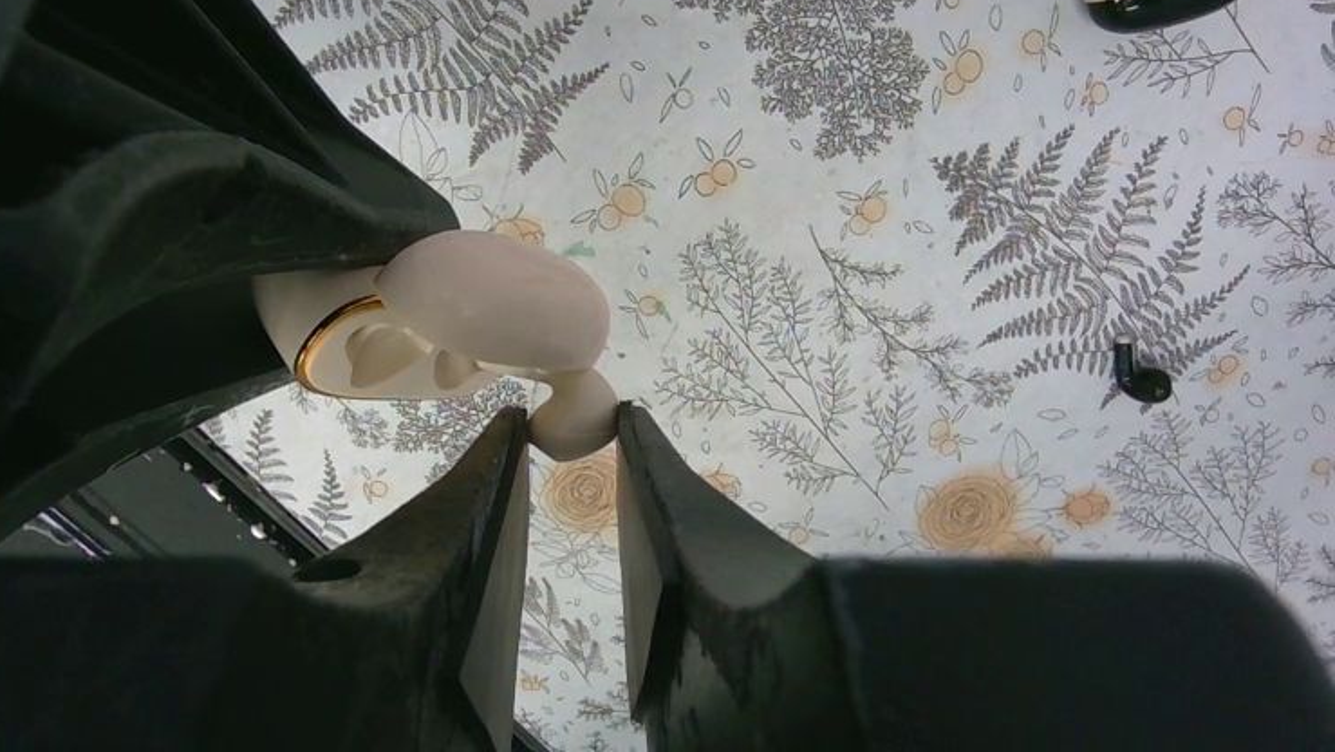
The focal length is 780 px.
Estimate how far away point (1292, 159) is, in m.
0.300
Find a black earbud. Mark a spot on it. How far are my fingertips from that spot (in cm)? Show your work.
Where the fingertips would meet: at (572, 423), depth ≈ 14.9 cm
Black earbud: at (1146, 382), depth ≈ 31.8 cm
Ahead = object depth - fingertip depth = 31.8 - 14.9 = 16.9 cm
Right of the fingertips ≈ 23.5 cm
Down from the fingertips ≈ 0.4 cm
Distance = √(ahead² + right² + down²) = √(16.9² + 23.5² + 0.4²) = 28.9 cm
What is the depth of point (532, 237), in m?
0.299
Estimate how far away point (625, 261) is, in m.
0.304
